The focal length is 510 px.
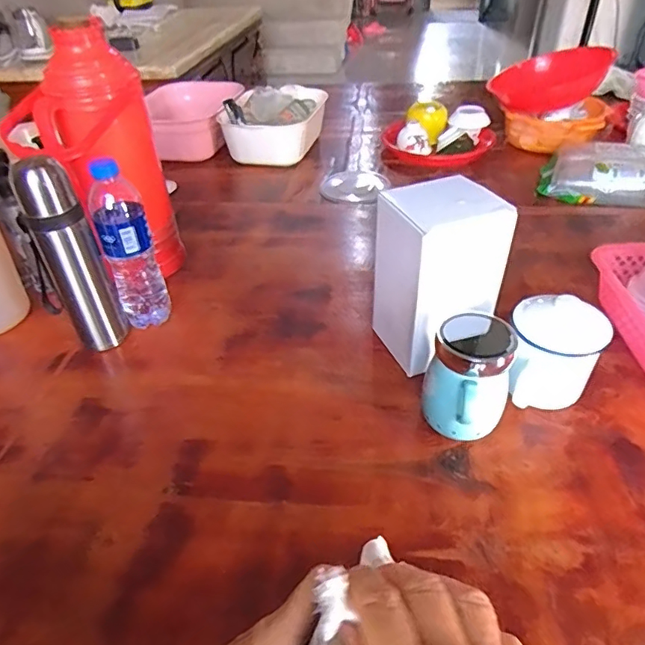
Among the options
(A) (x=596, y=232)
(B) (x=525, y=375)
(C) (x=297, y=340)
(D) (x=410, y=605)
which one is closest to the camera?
(D) (x=410, y=605)

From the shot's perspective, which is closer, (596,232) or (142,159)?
(142,159)

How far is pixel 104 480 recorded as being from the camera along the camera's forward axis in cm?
52.3

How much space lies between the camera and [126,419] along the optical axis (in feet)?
1.93

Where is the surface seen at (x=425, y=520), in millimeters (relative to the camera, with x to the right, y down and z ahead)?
(97, 188, 480)

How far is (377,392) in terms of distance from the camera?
1.981 feet

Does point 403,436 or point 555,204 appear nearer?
point 403,436

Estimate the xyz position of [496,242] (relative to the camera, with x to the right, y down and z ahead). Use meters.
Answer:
(0.183, -0.084, 0.543)

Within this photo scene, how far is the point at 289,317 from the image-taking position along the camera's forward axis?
72.2cm

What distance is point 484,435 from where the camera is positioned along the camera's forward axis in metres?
0.54

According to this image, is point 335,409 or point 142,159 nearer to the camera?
point 335,409

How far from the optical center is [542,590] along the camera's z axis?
42.6cm

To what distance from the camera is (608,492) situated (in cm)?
49.5

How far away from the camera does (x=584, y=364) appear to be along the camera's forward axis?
21.68 inches

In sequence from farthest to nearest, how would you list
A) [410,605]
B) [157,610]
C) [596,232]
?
[596,232] > [157,610] > [410,605]

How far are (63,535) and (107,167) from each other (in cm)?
40.6

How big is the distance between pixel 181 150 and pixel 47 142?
1.955 feet

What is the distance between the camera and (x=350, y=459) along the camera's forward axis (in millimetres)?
533

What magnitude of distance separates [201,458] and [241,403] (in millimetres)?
88

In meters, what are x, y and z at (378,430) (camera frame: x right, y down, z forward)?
(0.061, 0.119, 0.558)

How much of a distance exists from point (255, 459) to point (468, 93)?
1.53 meters

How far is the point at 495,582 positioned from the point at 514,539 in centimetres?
4.7

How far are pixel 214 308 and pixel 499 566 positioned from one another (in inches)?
19.68
